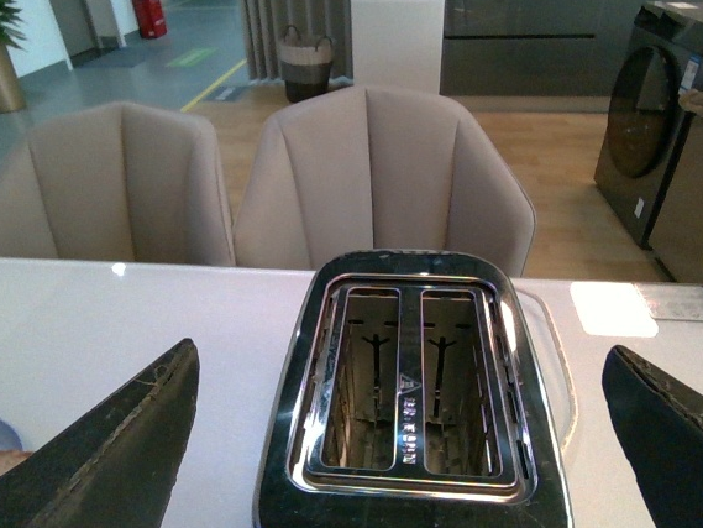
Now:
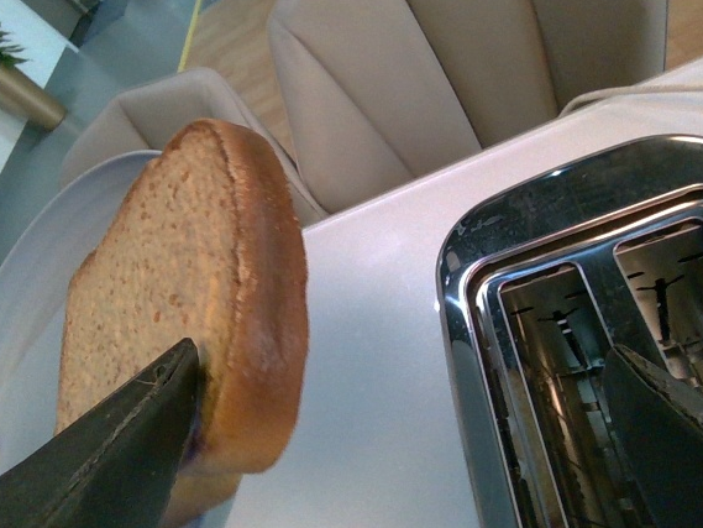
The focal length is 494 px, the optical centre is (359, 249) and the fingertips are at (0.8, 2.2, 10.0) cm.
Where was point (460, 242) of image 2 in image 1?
[339, 262]
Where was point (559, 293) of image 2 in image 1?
[381, 318]
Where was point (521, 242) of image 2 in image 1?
[374, 273]
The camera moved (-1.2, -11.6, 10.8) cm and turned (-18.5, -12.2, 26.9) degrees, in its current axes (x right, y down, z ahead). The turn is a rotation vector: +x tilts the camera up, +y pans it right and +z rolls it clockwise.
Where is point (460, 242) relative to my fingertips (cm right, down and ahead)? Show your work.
Same point in image 1: (339, 262)
Lens distortion: small
With the camera's turn undone = (339, 262) rotated by (18.5, 12.2, -26.9) degrees = (413, 85)
Parallax in y = 85 - 242 = -157 px
Pixels from centre = 85 - 249 = -164 px
Depth = (focal length * move down - pixels from centre * move ahead) / parallax = (494 * (-11.6) - (-164) * 10.8) / (-157) = (-5730.4 - (-1771.2)) / (-157) = -3959.2 / (-157) = 25.2 cm
Right of the camera = (x - centre x) * depth / focal length = (460 - 359) * 25.2 / 494 = 5.2 cm
Down from the camera = (y - centre y) * depth / focal length = (242 - 249) * 25.2 / 494 = -0.4 cm
From the fingertips = (right, down, depth) - fingertips = (5.2, -0.4, 25.2) - (0.8, 2.2, 10.0) = (4.4, -2.6, 15.2) cm
Is that point where the fingertips would close? no
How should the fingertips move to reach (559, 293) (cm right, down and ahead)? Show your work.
Same point in image 1: (381, 318)
Lens distortion: small
With the camera's turn undone = (381, 318) rotated by (18.5, 12.2, -26.9) degrees = (479, 118)
Parallax in y = 118 - 293 = -175 px
Pixels from centre = 118 - 249 = -131 px
Depth = (focal length * move down - pixels from centre * move ahead) / parallax = (494 * (-11.6) - (-131) * 10.8) / (-175) = (-5730.4 - (-1414.8)) / (-175) = -4315.6 / (-175) = 24.7 cm
Right of the camera = (x - centre x) * depth / focal length = (559 - 359) * 24.7 / 494 = 10.0 cm
Down from the camera = (y - centre y) * depth / focal length = (293 - 249) * 24.7 / 494 = 2.2 cm
From the fingertips = (right, down, depth) - fingertips = (10.0, 2.2, 24.7) - (0.8, 2.2, 10.0) = (9.2, 0.0, 14.7) cm
Is that point where the fingertips would close? no
